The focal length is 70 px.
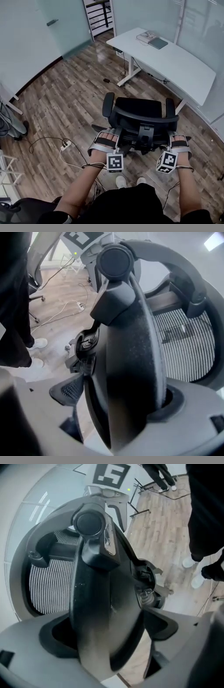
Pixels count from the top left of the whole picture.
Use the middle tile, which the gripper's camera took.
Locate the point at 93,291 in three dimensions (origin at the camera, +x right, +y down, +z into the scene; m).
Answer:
(-0.485, -1.370, 1.411)

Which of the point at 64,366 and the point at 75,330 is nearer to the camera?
the point at 64,366

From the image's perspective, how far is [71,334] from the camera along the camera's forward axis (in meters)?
0.922

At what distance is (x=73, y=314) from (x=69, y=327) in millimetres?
261

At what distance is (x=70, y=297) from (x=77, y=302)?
16.9 cm

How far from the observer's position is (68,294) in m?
0.967

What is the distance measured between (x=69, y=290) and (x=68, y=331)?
922 millimetres

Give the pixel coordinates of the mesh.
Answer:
(185, 345)

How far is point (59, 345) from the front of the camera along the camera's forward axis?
78.4 centimetres

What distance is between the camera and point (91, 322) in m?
1.204

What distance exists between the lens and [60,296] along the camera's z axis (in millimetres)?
856

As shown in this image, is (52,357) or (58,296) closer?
(52,357)

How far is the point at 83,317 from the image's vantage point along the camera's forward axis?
3.631 ft

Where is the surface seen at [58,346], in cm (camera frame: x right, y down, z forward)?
(-73.7, 3.0, 77.5)

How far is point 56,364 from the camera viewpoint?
0.702 meters

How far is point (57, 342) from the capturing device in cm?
77.4

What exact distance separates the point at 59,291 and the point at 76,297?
356 millimetres
